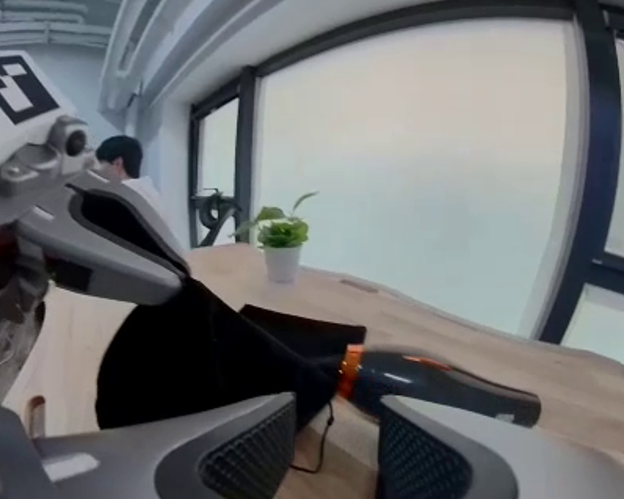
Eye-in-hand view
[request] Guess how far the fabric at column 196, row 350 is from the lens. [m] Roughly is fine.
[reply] I'd say 0.14 m.
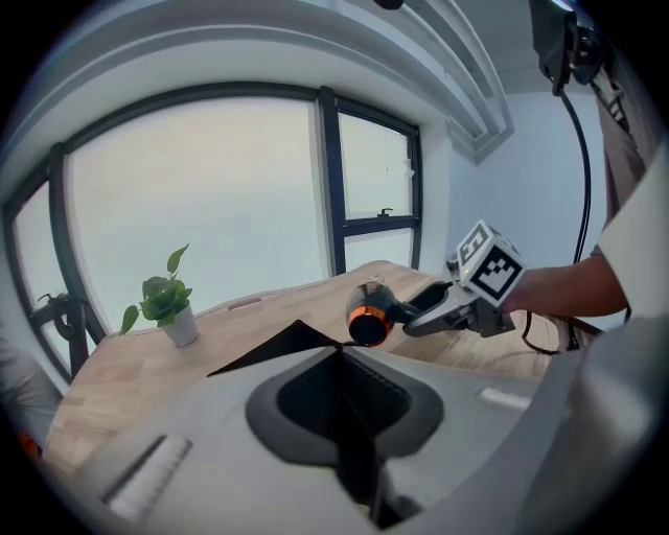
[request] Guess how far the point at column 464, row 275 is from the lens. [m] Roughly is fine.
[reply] I'd say 0.15 m.
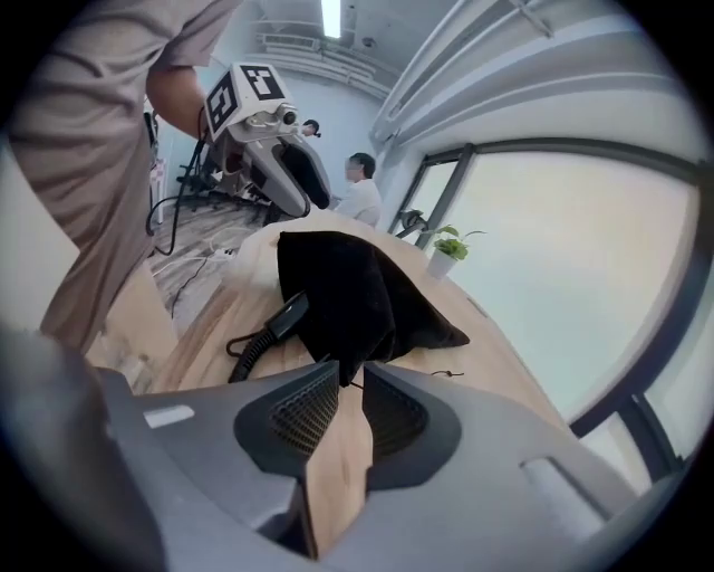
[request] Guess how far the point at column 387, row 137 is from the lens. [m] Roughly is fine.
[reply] I'd say 2.20 m.
